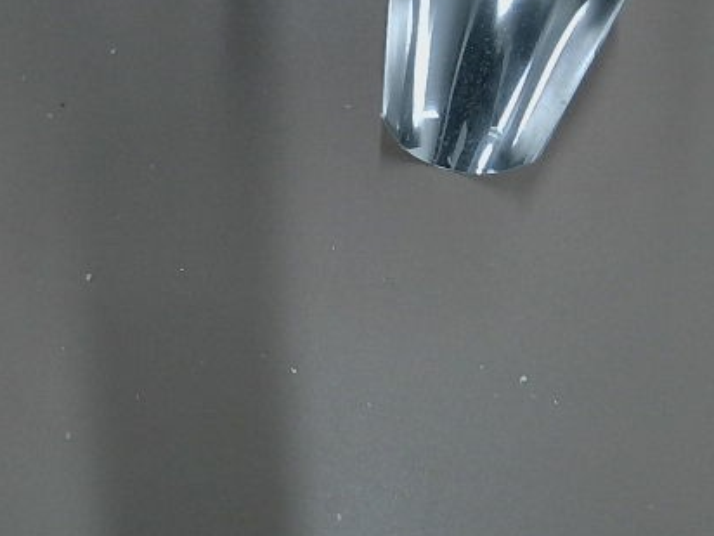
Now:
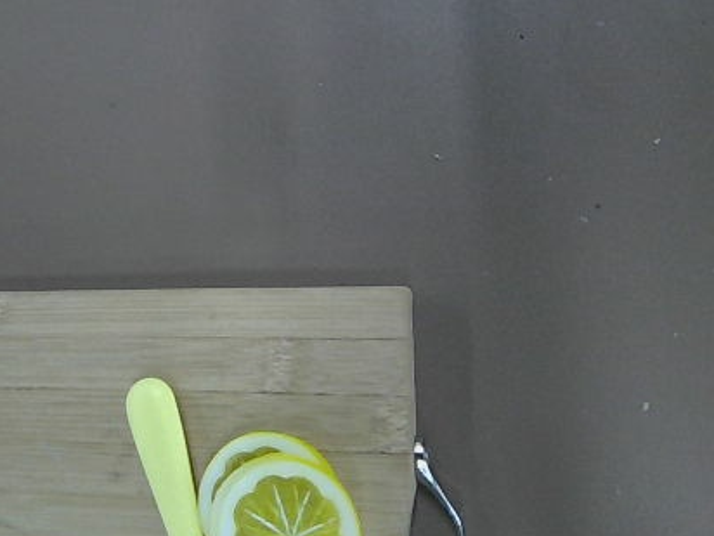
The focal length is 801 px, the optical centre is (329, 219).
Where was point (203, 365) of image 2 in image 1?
out of view
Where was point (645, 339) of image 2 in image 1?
[93, 220]
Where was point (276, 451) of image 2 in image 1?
out of view
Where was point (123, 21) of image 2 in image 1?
out of view
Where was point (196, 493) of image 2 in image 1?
out of view
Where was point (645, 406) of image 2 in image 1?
[89, 277]
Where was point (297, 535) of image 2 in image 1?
out of view
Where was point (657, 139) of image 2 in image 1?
[114, 49]
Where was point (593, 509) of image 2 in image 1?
[42, 361]
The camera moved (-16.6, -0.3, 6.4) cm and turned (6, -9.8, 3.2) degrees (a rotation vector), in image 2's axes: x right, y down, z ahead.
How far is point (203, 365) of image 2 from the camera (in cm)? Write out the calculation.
Match in image 1: out of view, so can't triangulate
Depth ≈ 33.3 cm
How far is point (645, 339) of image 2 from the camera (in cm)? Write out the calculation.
Match in image 1: (93, 220)
Lens distortion: small
With the camera's turn undone = (93, 220) rotated by (-6, 9.8, -3.2) degrees = (238, 312)
Shift in x = 238 − 645 = -407 px
Pixels from centre = 238 − 329 = -91 px
Depth = (focal length × move right − pixels from centre × move ahead) ÷ shift = (801 × (-16.6) − (-91) × 6.4) ÷ (-407) = (-13296.6 − (-582.4)) ÷ (-407) = -12714.2 ÷ (-407) = 31.2 cm
